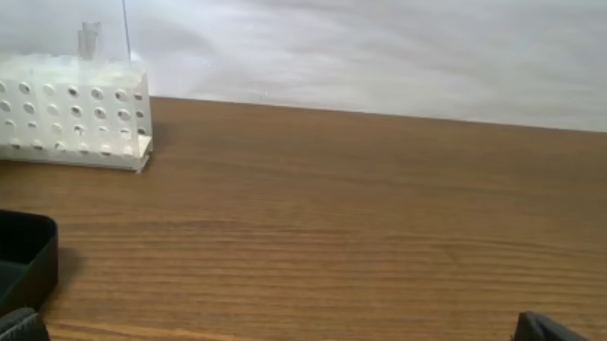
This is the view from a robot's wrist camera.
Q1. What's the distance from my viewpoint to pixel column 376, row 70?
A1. The depth is 61.6 centimetres.

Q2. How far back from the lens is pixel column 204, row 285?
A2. It's roughly 34.0 centimetres from the lens.

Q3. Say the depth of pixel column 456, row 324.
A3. I'd say 33.3 centimetres.

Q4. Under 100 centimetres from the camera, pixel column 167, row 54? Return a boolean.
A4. true

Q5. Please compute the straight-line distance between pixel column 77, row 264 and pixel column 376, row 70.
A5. 42.6 centimetres

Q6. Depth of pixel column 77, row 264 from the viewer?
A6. Looks like 34.4 centimetres.

